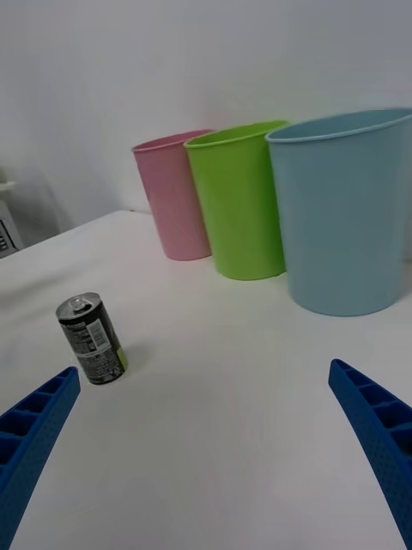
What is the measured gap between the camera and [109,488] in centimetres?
29.4

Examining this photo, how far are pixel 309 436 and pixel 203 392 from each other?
11.9cm

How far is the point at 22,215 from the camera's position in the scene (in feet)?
7.773

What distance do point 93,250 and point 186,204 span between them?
349 millimetres

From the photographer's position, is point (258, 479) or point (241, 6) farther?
point (241, 6)

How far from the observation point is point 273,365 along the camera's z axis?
0.383m

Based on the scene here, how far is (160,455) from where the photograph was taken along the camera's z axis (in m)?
0.312

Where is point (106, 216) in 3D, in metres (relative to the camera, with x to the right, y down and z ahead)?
(-0.321, -0.203, 1.133)

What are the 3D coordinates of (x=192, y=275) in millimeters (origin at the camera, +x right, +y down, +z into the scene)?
(-18, -4, 625)

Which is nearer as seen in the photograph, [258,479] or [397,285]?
[258,479]

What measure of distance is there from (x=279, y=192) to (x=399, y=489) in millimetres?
370

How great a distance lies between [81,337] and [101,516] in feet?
0.560

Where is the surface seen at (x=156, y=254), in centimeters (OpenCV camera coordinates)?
(-10.1, -5.0, 74.8)

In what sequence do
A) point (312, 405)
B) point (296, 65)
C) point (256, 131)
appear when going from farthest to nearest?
point (256, 131) → point (296, 65) → point (312, 405)

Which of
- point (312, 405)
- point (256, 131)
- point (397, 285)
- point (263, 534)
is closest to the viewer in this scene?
point (263, 534)

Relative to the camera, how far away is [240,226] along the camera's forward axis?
519 millimetres

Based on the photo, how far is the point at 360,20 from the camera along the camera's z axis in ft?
1.379

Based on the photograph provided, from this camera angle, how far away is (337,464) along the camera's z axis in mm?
271

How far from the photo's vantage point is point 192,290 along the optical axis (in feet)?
1.877

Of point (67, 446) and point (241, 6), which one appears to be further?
point (241, 6)

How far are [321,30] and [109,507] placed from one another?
0.608m

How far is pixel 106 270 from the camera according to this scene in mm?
731

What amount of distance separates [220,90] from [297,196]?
36.0 centimetres
